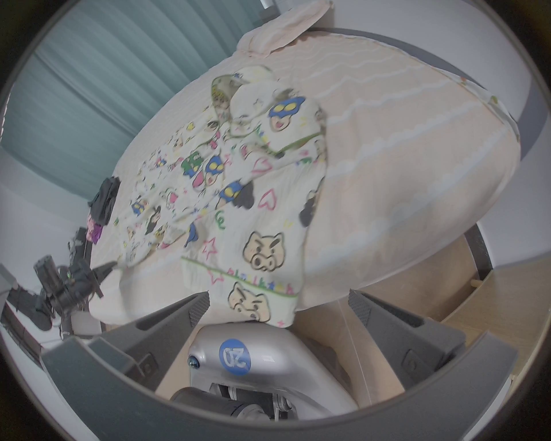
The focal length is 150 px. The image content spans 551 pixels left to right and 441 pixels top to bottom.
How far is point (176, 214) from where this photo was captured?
222 millimetres

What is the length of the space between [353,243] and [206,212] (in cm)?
18.2

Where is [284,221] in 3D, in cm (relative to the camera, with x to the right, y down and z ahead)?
(0.9, 0.0, 14.0)

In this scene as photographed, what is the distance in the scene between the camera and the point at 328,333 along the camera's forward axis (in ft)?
1.431

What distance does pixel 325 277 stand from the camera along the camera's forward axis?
127 mm

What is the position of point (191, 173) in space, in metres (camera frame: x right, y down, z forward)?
(-0.151, -0.086, 0.240)

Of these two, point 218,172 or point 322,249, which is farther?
point 218,172

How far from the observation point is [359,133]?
15.4 centimetres

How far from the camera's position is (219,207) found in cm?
18.3

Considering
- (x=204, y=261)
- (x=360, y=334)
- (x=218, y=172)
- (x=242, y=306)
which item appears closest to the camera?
(x=242, y=306)

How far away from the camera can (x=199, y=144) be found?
0.873ft

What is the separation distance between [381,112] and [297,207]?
18.9 centimetres

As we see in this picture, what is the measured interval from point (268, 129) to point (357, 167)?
0.382 ft

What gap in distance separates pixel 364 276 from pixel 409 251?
0.054 meters

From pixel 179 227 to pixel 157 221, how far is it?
0.275ft

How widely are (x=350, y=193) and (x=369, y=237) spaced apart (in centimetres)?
4.7

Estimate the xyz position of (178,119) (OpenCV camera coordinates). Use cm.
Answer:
(-37.3, -39.0, 44.0)

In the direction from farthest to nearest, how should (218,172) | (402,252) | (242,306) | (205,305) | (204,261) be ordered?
1. (218,172)
2. (204,261)
3. (242,306)
4. (402,252)
5. (205,305)

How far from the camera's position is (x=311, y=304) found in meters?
0.130

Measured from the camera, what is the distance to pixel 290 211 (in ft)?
0.460

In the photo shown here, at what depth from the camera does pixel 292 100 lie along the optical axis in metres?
0.155

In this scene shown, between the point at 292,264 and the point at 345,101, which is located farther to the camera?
the point at 345,101
